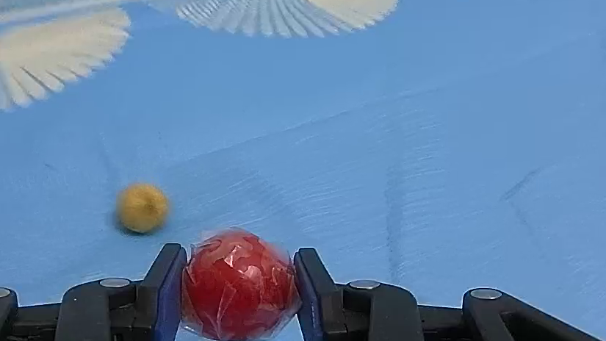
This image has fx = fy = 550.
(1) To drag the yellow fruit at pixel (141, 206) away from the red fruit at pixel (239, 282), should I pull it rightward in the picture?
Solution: No.
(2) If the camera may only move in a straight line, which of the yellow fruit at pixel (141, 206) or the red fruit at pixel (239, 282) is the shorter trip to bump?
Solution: The red fruit.
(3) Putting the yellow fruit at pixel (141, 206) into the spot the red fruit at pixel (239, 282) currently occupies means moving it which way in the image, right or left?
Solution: Right.
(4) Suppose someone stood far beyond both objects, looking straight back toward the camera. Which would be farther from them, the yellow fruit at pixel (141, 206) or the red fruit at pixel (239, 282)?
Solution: The red fruit.
